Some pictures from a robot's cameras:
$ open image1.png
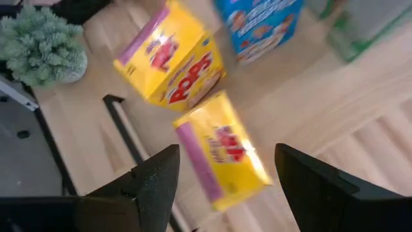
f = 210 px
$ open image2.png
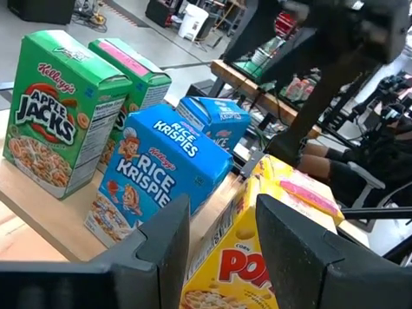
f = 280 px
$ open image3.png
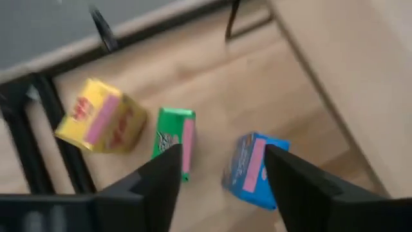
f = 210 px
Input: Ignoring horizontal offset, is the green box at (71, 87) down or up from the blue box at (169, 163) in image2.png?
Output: up
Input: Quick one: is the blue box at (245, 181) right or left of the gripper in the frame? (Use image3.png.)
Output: right
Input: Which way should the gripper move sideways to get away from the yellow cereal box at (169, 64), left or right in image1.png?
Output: right
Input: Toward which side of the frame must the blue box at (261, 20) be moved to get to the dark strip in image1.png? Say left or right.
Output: left
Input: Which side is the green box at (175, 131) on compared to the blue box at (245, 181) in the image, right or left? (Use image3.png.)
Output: left
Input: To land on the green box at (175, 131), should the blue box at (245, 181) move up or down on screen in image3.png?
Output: up
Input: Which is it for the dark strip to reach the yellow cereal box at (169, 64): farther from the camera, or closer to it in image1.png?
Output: closer
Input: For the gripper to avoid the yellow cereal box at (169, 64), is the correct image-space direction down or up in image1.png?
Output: down
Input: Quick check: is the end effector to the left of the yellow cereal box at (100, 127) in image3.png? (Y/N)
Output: N
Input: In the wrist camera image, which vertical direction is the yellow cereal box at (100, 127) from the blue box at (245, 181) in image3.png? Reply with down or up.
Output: up
